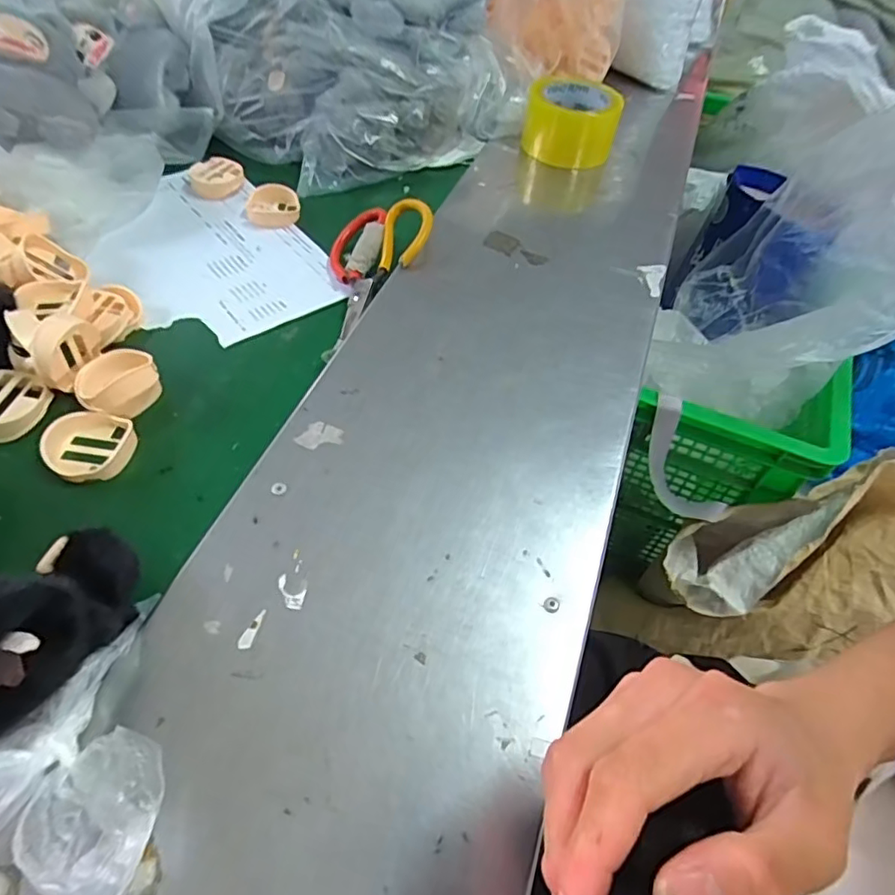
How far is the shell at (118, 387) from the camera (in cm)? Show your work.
Edges: (73, 386), (162, 387)
Real size ~ 6.9 cm
Size in pixels = sqrt((162 - 73)**2 + (387 - 386)**2) = 89 px
Focal length ~ 590 px
Distance = focal length * real size / size in pixels = 590 * 6.9 / 89 = 45.7 cm
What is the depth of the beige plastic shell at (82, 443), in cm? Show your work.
Edges: (39, 447), (136, 447)
Real size ~ 7.0 cm
Size in pixels = 136 - 39 = 97 px
Distance = focal length * real size / size in pixels = 590 * 7.0 / 97 = 42.6 cm
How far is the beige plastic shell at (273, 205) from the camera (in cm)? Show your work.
Edges: (245, 208), (300, 208)
Real size ~ 6.0 cm
Size in pixels = 300 - 245 = 55 px
Distance = focal length * real size / size in pixels = 590 * 6.0 / 55 = 64.4 cm
